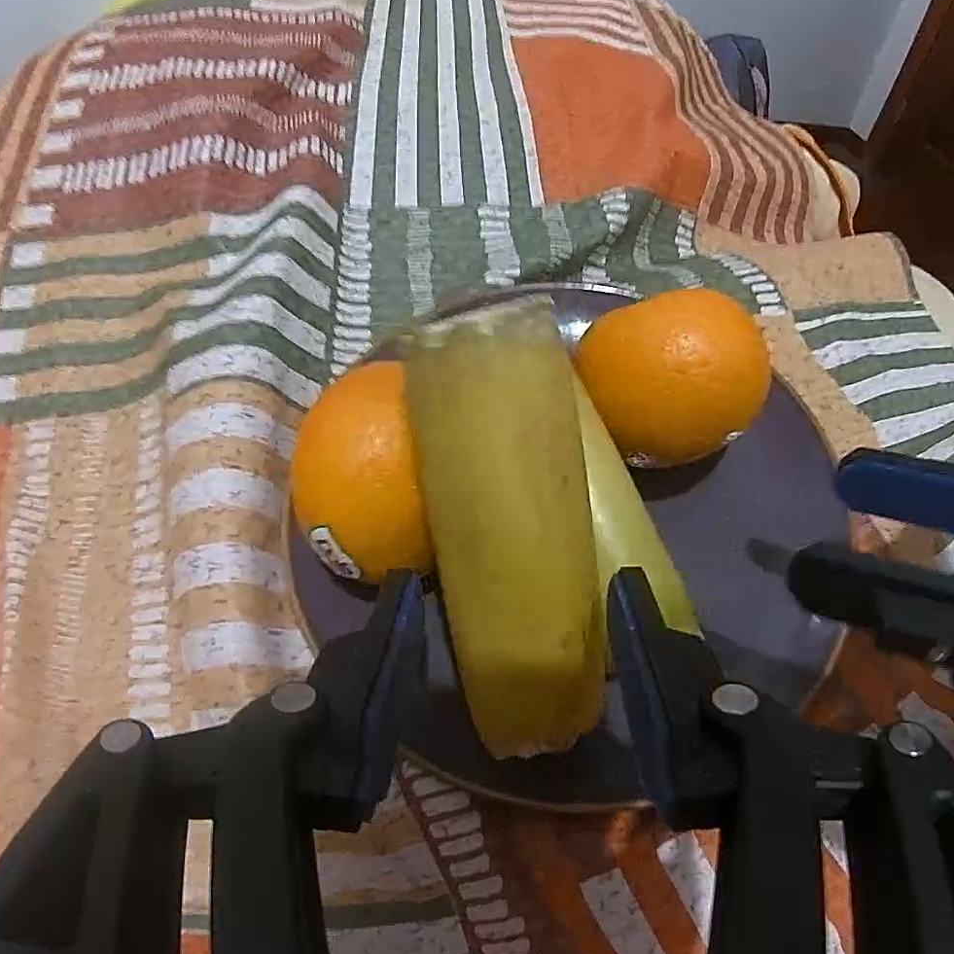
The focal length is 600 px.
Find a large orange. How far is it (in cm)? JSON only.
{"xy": [360, 511], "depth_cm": 14.6}
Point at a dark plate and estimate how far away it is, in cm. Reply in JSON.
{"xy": [770, 484], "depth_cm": 20.8}
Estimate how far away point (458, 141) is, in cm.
30.9
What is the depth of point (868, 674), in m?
0.17
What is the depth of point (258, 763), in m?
0.06
